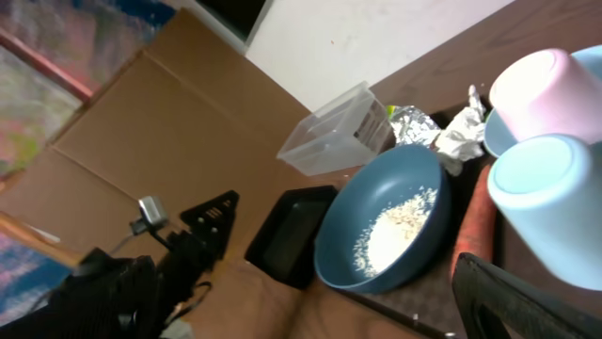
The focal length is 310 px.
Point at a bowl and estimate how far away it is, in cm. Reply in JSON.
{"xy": [406, 169], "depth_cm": 39.8}
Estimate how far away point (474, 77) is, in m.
0.46
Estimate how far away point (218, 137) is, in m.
1.02
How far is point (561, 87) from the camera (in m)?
0.21
